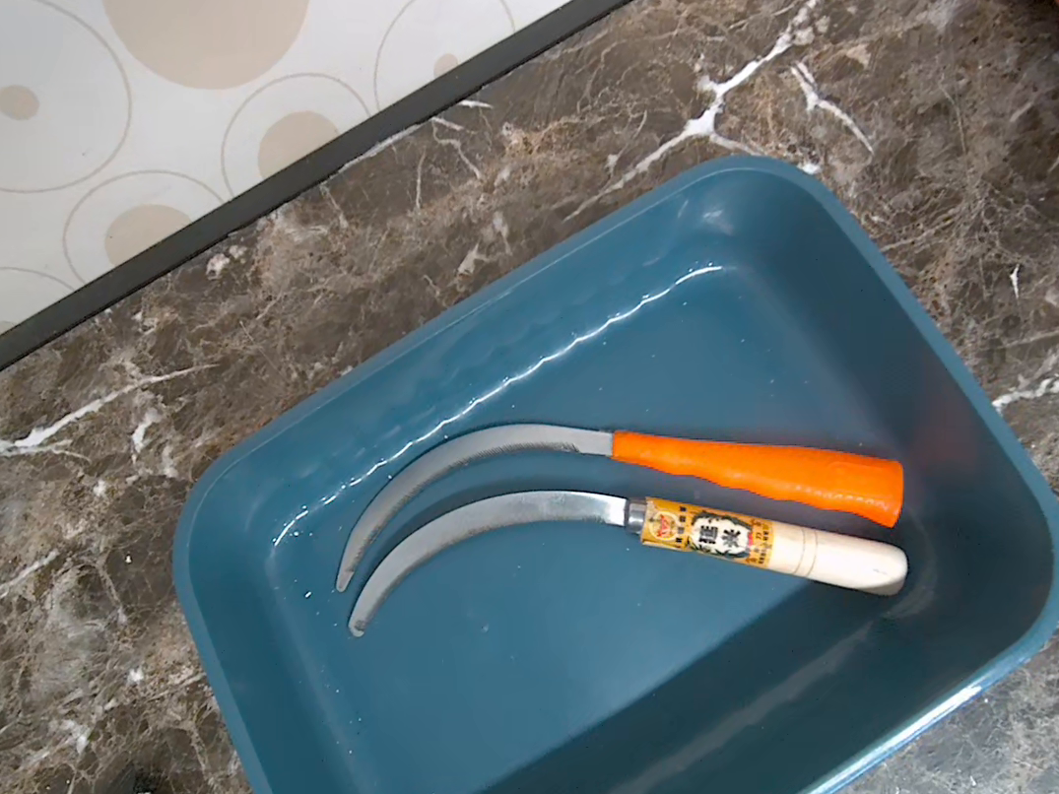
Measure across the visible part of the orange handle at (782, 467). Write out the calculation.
True size ≈ 12.8 cm
Edges: (645, 434), (901, 496)
Size in pixels = √((901 - 645)² + (496 - 434)²) = 263 px
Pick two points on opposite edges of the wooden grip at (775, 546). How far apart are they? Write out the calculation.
True size ≈ 12.7 cm
Edges: (643, 520), (905, 573)
Size in pixels = √((905 - 643)² + (573 - 520)²) = 267 px
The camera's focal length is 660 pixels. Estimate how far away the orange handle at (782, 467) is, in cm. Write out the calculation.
Depth = focal length × true size / size in pixels = 660 × 12.8 / 263 = 32.1 cm
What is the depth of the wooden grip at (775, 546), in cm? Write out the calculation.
Depth = focal length × true size / size in pixels = 660 × 12.7 / 267 = 31.4 cm
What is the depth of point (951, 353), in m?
0.29
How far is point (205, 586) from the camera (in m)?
0.31
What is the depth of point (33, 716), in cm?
36.8
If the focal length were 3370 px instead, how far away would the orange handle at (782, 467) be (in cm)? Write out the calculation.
Depth = focal length × true size / size in pixels = 3370 × 12.8 / 263 = 164.0 cm
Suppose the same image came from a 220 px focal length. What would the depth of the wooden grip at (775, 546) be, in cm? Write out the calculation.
Depth = focal length × true size / size in pixels = 220 × 12.7 / 267 = 10.5 cm
